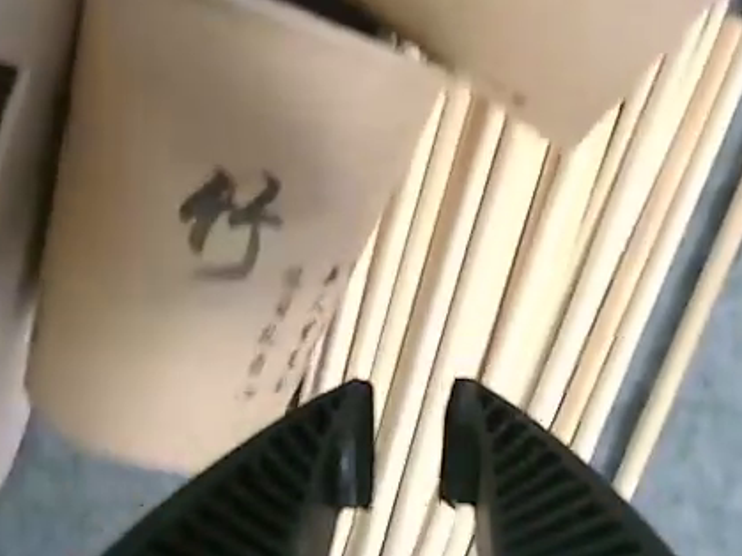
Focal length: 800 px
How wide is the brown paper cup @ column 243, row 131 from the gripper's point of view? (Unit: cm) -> Approx. 5.5cm.
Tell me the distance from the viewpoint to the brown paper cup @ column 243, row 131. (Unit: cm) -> Approx. 12.8cm.
